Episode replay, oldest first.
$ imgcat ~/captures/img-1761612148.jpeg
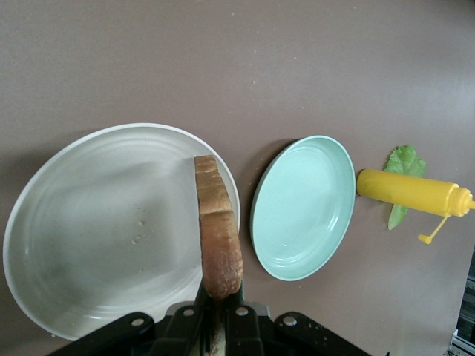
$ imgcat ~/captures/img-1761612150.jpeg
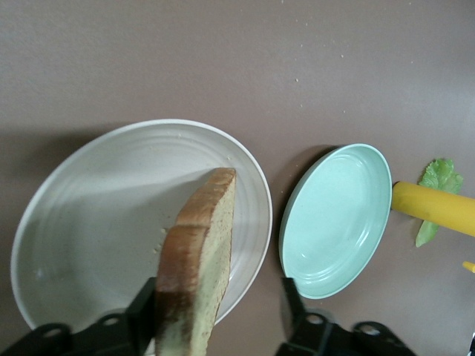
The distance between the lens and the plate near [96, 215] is 0.209 m.
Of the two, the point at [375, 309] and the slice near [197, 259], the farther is the point at [375, 309].
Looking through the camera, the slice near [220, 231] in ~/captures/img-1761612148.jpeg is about 0.133 m away.
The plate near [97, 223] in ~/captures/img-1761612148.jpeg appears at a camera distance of 0.247 m.
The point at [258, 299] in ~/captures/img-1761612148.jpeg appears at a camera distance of 0.404 m.
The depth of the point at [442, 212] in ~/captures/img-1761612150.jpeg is 0.398 m.
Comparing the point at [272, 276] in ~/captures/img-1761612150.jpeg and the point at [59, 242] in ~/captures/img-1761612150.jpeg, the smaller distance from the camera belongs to the point at [59, 242] in ~/captures/img-1761612150.jpeg.
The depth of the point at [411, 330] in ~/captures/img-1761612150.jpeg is 0.685 m.
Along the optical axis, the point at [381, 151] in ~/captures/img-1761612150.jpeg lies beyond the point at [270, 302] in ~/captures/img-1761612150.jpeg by 0.058 m.
